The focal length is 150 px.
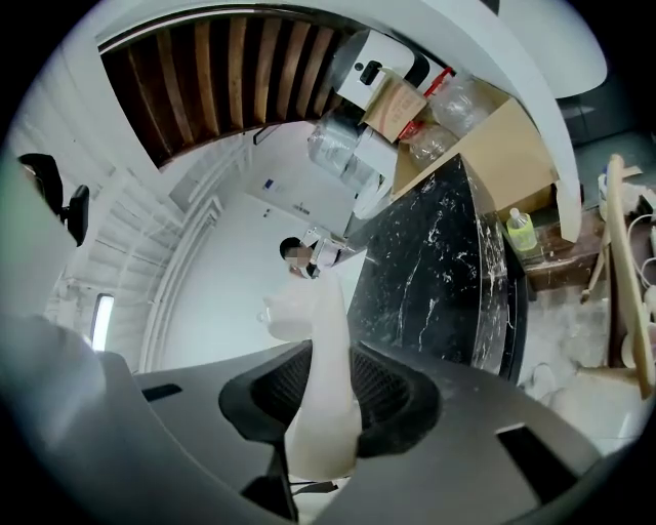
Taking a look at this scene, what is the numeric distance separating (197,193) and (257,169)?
1.452 metres

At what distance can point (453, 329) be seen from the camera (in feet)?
0.440

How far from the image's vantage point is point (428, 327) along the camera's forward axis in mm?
164

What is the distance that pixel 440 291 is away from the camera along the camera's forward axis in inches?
6.73

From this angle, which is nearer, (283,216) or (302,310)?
(302,310)

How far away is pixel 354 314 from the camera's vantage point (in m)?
0.344

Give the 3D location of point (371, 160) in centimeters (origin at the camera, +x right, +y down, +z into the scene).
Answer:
(25.7, -66.9, 85.5)

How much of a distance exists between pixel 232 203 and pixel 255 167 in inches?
36.97

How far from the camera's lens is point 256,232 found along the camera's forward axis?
2.470 metres

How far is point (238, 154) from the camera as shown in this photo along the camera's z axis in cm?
202.1

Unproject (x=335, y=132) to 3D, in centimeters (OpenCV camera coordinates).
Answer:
(4.0, -117.1, 111.5)

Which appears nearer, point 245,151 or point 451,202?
point 451,202

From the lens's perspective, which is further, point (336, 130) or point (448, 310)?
point (336, 130)

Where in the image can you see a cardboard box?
(395, 104)

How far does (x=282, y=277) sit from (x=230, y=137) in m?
2.502

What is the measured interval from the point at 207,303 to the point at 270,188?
2313 millimetres

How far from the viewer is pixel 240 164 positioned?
7.518 ft

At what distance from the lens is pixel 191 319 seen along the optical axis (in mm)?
1839
